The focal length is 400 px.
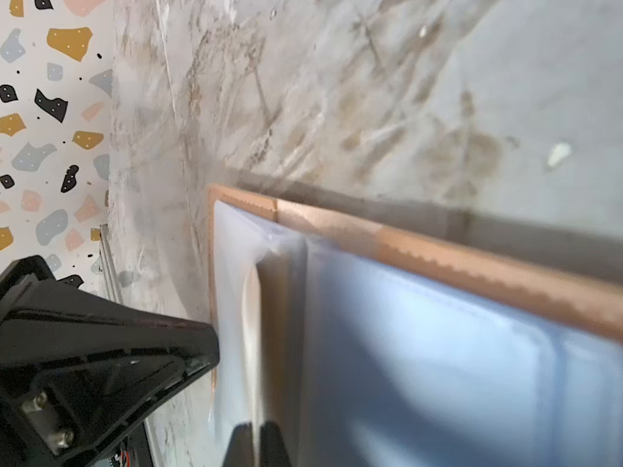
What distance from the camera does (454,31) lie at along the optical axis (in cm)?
8.0

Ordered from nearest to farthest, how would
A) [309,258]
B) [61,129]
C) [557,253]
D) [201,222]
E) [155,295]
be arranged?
[557,253]
[309,258]
[201,222]
[155,295]
[61,129]

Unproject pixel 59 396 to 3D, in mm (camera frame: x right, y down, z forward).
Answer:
(-91, 55, 135)

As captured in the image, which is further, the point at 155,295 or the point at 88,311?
the point at 155,295

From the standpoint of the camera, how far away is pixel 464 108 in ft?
0.26

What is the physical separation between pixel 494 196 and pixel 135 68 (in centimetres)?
35.0

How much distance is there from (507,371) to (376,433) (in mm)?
37

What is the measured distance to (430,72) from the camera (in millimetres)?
84

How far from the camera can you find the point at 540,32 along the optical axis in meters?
0.07

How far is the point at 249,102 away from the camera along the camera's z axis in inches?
5.98

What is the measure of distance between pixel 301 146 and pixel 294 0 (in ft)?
0.14

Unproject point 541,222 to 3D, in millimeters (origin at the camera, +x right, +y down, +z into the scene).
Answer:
(36, -2, 69)

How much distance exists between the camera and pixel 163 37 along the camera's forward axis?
0.828ft

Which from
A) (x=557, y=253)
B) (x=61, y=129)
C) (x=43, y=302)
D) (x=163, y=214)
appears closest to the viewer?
(x=557, y=253)

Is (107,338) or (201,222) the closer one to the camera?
(107,338)

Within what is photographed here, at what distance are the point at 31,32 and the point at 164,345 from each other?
0.51 metres

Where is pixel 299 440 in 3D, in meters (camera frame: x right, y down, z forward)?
(-0.005, 0.058, 0.123)

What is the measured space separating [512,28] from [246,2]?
0.11 m

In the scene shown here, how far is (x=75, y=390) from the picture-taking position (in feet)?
0.46

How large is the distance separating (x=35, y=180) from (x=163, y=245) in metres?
0.40

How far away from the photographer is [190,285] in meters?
0.22

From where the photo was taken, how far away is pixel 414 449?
0.09 m

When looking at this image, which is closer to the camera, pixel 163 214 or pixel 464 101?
pixel 464 101
